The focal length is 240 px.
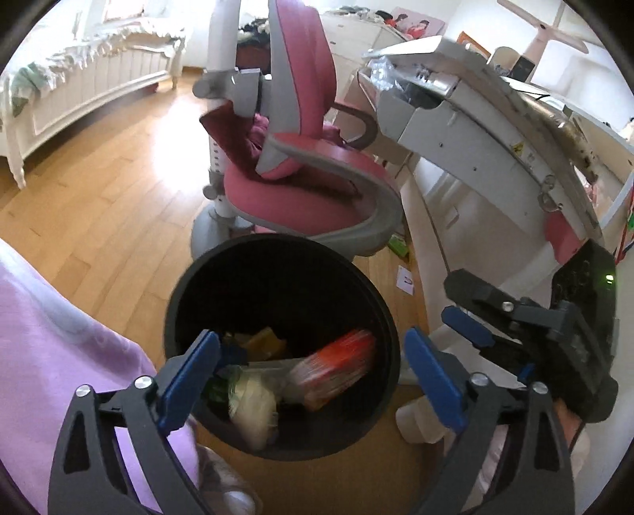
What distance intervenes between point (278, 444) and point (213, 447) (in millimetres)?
425

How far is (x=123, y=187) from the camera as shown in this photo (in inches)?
32.73

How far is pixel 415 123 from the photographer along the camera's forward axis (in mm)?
241

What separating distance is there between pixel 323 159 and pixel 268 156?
6.16 inches

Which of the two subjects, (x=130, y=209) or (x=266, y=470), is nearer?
(x=266, y=470)

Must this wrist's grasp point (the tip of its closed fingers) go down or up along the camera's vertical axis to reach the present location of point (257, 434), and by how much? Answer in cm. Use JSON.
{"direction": "down", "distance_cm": 11.6}

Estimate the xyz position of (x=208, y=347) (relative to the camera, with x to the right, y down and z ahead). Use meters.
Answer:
(-0.044, 0.036, 0.094)

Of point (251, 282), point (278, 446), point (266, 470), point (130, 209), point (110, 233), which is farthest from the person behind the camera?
point (130, 209)

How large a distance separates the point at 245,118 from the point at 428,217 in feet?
2.49

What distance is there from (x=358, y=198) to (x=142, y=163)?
115.7cm

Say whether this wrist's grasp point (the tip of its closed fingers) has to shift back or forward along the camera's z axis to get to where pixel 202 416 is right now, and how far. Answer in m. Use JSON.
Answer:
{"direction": "forward", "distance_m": 0.039}

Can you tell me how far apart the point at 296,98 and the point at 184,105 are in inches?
74.17

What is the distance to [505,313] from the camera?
0.09 m

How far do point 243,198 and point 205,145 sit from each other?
1072 millimetres

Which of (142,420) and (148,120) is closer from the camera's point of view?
(142,420)

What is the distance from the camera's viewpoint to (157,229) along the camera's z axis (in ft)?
2.58

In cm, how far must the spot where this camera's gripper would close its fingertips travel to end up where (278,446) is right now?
14.7

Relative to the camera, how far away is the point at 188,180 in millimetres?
999

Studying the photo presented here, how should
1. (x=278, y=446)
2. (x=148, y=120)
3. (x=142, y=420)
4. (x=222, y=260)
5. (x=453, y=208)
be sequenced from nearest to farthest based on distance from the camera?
(x=142, y=420)
(x=278, y=446)
(x=222, y=260)
(x=453, y=208)
(x=148, y=120)

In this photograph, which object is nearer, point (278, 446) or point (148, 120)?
point (278, 446)

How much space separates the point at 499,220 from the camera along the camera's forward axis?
0.64 metres

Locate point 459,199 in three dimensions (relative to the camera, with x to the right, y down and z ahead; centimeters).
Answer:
(63.5, -27.8, 88.4)

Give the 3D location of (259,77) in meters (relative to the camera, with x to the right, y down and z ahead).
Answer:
(-0.090, -0.323, 0.326)

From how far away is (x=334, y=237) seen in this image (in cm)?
42.0

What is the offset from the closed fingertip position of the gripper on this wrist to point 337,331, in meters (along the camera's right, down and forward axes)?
(0.045, 0.081, 0.276)

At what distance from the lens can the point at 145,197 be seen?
0.85 m

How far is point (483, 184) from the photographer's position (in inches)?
10.93
